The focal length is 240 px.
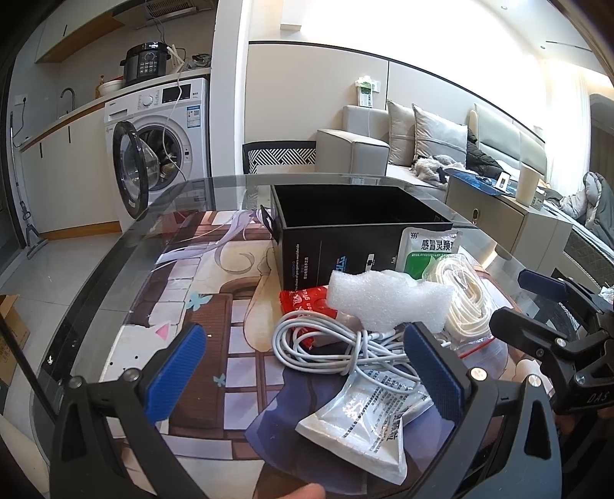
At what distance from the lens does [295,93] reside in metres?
1.365

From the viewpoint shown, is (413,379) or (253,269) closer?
(413,379)

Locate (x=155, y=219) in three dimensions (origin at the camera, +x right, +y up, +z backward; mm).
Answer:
(-273, 65, -364)

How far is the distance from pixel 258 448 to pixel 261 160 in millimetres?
1700

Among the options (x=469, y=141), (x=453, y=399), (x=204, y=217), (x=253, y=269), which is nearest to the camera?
(x=453, y=399)

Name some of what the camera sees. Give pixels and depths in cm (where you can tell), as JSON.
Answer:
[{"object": "sofa", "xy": [401, 174]}, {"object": "red packet", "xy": [303, 303], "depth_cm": 18.2}, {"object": "low cabinet", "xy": [510, 218]}, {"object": "washing machine", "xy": [161, 145], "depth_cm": 92.9}, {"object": "coiled white cable", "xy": [326, 346]}, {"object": "silver sachet", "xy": [365, 418], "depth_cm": 11.6}]

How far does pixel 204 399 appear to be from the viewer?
0.417ft

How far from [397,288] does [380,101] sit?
181.6 centimetres

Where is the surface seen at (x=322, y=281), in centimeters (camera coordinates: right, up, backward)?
(1.6, -2.4, -21.3)

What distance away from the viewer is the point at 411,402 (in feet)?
0.404

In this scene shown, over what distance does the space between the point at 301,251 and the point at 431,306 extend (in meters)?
0.109

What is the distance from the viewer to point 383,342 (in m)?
0.147

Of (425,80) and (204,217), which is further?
(425,80)

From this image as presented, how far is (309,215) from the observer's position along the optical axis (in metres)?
0.299

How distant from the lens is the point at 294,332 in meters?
0.159

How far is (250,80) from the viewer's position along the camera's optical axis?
1.263 metres

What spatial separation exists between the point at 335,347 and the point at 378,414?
65mm

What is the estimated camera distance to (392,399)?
0.417 feet
